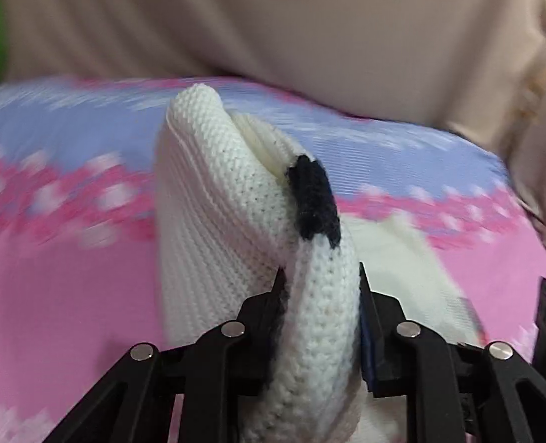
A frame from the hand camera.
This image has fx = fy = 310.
Prompt: Pixel x=526, y=31: how much farther than pixel x=70, y=128?
Response: 0.069 metres

Prompt: Pixel x=374, y=46: how much farther than pixel x=84, y=287?
Response: 0.219 metres

Prompt: Pixel x=310, y=100: how much farther than pixel x=347, y=152?
Response: 0.089 metres

